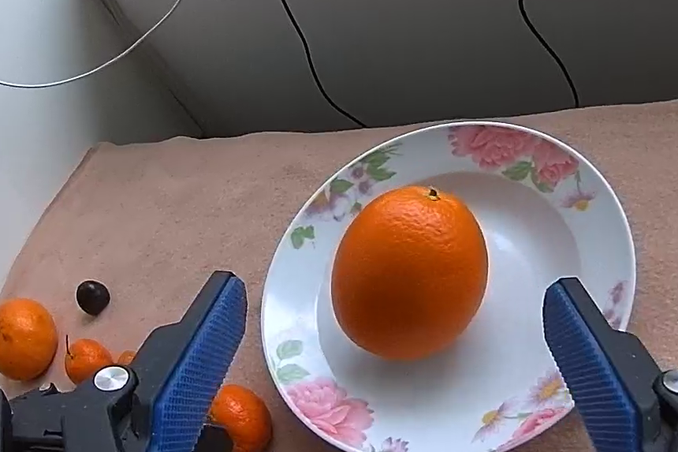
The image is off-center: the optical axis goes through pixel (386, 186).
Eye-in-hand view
Please state where the small mandarin is relative to the camera as three numbers (x, y, z) in mm, using axes x right, y down, z forward.
-72, 127, 200
